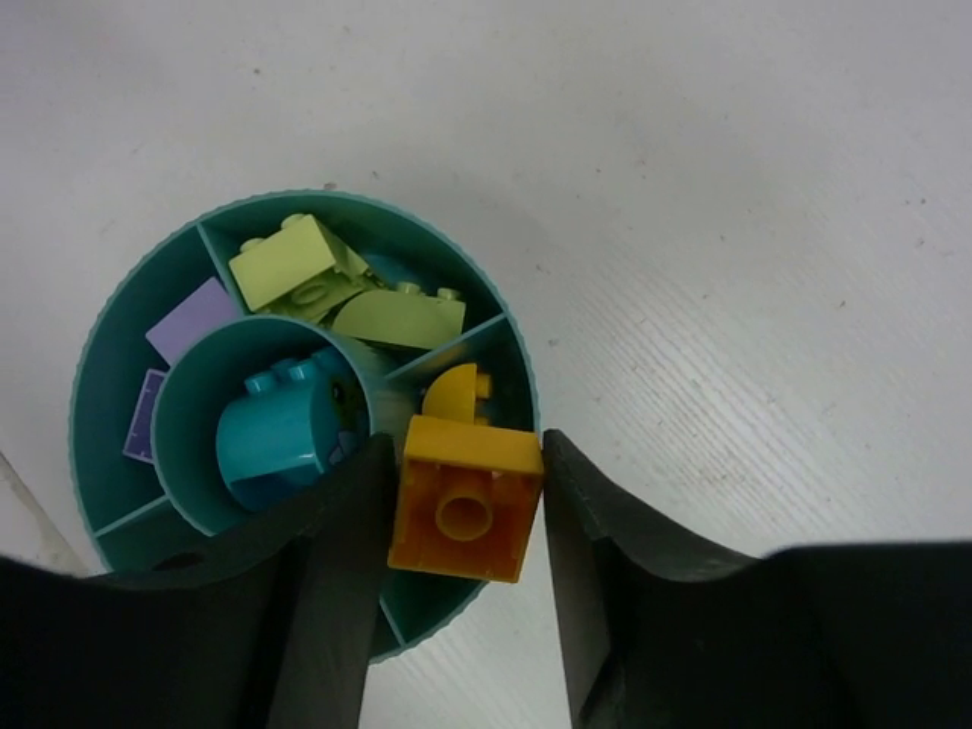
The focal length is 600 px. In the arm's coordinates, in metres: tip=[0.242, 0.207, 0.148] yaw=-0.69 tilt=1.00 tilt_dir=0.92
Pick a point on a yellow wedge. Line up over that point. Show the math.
Yellow wedge: at (454, 395)
Going straight down, the gripper lands at: (468, 446)
Offset right in the image ~ -0.010 m
Offset up in the image ~ 0.017 m
Image right, in the arm's axes = (cos(yaw), sin(yaw)) = (cos(-0.69), sin(-0.69)) = (0.771, -0.637)
Image up, in the arm's axes = (-sin(yaw), cos(yaw)) = (0.637, 0.771)
Move = offset right * image right + offset up * image up = -0.010 * (0.771, -0.637) + 0.017 * (0.637, 0.771) = (0.003, 0.019) m
Goal = tip + move = (0.242, 0.207) + (0.003, 0.019) = (0.245, 0.226) m
Length of the move = sqrt(0.003**2 + 0.019**2) = 0.019 m
Already lined up (within 0.02 m)? 0.019 < 0.02, so yes
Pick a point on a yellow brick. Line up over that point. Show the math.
Yellow brick: at (467, 524)
Going straight down, the gripper lands at: (468, 446)
Offset right in the image ~ 0.000 m
Offset up in the image ~ -0.018 m
Image right, in the arm's axes = (cos(yaw), sin(yaw)) = (cos(-0.69), sin(-0.69)) = (0.771, -0.637)
Image up, in the arm's axes = (-sin(yaw), cos(yaw)) = (0.637, 0.771)
Move = offset right * image right + offset up * image up = 0.000 * (0.771, -0.637) + (-0.018) * (0.637, 0.771) = (-0.011, -0.014) m
Goal = tip + move = (0.242, 0.207) + (-0.011, -0.014) = (0.231, 0.193) m
Length of the move = sqrt((-0.011)**2 + (-0.014)**2) = 0.018 m
Already lined up (within 0.02 m)? 0.018 < 0.02, so yes
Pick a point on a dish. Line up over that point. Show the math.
Dish: at (114, 327)
Going straight down, the gripper lands at: (468, 446)
Offset right in the image ~ -0.119 m
Offset up in the image ~ 0.039 m
Image right, in the arm's axes = (cos(yaw), sin(yaw)) = (cos(-0.69), sin(-0.69)) = (0.771, -0.637)
Image up, in the arm's axes = (-sin(yaw), cos(yaw)) = (0.637, 0.771)
Move = offset right * image right + offset up * image up = -0.119 * (0.771, -0.637) + 0.039 * (0.637, 0.771) = (-0.067, 0.106) m
Goal = tip + move = (0.242, 0.207) + (-0.067, 0.106) = (0.175, 0.313) m
Length of the move = sqrt((-0.067)**2 + 0.106**2) = 0.125 m
Already lined up (within 0.02 m)? 0.125 >= 0.02, so no
